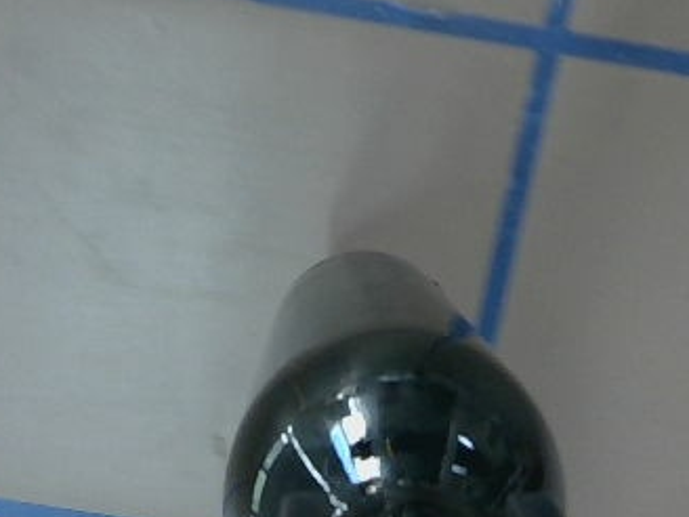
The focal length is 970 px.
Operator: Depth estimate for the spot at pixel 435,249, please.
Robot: 0.399 m
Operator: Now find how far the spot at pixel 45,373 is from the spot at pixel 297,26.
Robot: 0.179 m
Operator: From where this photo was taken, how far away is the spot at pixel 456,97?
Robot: 0.383 m
